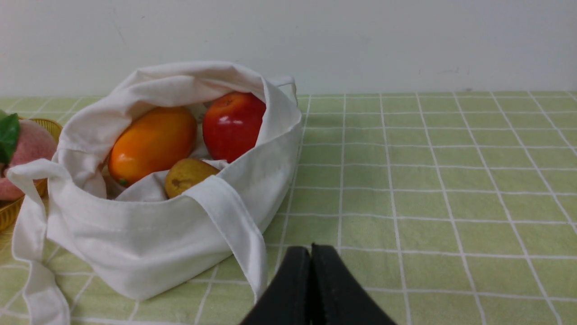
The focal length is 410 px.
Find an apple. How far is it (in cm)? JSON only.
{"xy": [232, 123], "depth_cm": 38.6}
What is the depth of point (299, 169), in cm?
42.7
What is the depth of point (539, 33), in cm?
48.8
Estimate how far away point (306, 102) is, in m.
0.56
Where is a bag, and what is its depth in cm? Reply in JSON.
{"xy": [149, 244], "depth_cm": 27.8}
